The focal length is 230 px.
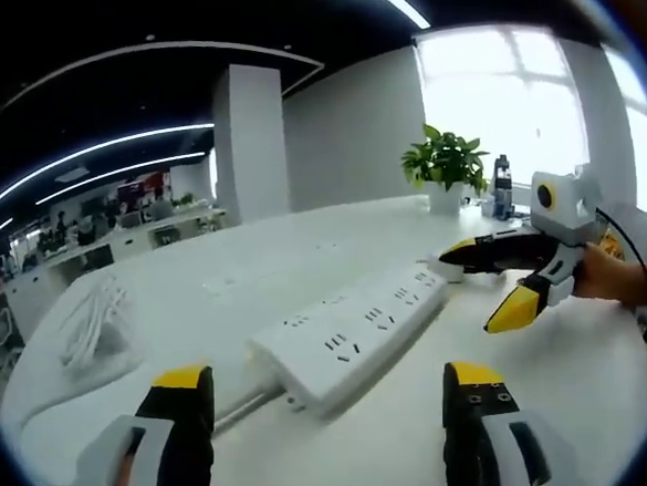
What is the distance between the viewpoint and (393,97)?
2243 mm

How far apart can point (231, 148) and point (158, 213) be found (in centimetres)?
148.6

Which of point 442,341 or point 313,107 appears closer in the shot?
point 442,341

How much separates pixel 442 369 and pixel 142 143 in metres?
5.615

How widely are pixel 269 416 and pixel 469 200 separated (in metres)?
1.399

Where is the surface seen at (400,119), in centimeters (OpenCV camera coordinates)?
(86.3, -140.4, 227.1)

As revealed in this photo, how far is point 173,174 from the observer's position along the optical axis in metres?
3.896

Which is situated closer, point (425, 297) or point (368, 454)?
point (368, 454)

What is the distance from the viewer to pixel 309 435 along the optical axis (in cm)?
10.8

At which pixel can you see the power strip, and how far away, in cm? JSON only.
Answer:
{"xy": [347, 337], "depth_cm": 16.0}

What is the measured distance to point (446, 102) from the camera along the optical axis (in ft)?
6.078

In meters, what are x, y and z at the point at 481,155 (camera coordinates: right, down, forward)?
(0.637, -0.366, 0.743)

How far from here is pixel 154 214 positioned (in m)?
2.810

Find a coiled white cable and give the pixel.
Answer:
(90, 319)

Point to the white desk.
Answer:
(576, 401)

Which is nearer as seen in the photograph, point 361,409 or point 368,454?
point 368,454

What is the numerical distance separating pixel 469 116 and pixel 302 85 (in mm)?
2605

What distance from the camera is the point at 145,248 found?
1704 millimetres

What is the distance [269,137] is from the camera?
3.035m

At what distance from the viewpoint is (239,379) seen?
146 mm
